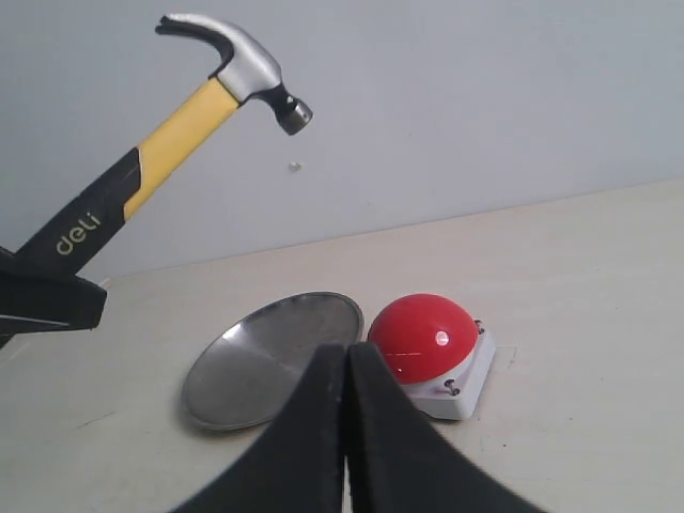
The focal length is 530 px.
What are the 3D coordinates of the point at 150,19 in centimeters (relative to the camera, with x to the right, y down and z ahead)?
(-25.7, -29.4, 71.7)

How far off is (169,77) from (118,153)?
0.194 metres

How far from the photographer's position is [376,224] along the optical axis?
2.524 feet

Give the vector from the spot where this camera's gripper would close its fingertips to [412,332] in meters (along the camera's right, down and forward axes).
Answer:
(0.054, 0.040, 0.287)

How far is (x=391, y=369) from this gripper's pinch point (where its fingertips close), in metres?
0.299

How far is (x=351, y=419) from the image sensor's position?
10.0 cm

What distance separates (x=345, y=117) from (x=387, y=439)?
0.645 meters

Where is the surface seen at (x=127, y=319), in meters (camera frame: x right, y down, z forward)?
(-0.335, 0.128, 0.836)

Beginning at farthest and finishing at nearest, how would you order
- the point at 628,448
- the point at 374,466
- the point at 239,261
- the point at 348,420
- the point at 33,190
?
the point at 33,190 → the point at 239,261 → the point at 628,448 → the point at 348,420 → the point at 374,466

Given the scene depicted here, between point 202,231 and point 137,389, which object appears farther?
point 202,231

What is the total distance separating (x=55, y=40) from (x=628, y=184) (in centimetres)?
81.4

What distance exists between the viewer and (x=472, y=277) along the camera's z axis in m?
0.567

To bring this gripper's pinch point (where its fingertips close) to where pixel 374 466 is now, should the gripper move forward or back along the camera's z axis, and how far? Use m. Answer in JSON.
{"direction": "back", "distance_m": 0.049}

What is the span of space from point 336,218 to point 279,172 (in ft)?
0.357

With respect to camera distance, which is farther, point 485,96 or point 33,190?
point 33,190

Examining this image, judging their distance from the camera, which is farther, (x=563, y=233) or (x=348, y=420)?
(x=563, y=233)

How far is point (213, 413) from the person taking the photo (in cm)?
51.1

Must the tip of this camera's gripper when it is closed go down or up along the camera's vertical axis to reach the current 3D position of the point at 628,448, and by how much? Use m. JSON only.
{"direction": "down", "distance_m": 0.098}

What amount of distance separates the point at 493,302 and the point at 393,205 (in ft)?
0.859

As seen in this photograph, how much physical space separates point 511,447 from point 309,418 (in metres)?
0.328

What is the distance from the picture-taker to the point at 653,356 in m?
0.388

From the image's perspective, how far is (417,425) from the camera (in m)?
0.082

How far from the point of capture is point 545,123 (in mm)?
610

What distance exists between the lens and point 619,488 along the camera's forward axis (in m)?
0.313

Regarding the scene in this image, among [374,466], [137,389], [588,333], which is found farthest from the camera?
[137,389]

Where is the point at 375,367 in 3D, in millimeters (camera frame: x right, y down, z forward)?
(7, 25, 103)

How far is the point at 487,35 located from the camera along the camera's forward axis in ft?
1.910
